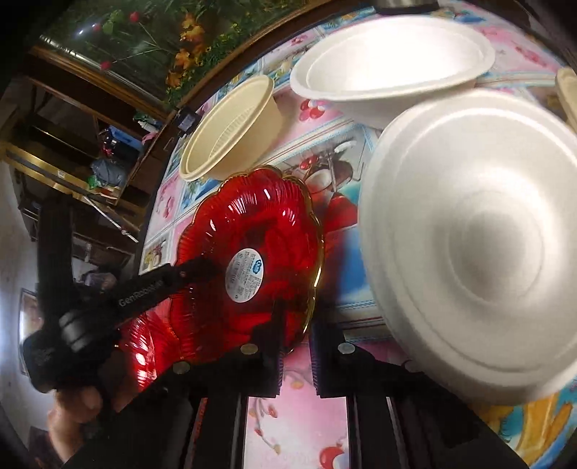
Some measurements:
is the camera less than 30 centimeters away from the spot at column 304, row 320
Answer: Yes
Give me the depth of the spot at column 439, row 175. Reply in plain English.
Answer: The z-distance from the camera to the spot at column 439, row 175 is 9.5 centimeters.
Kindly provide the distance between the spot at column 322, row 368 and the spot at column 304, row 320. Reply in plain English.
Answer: Going straight from the spot at column 322, row 368 to the spot at column 304, row 320 covers 4.2 centimeters.
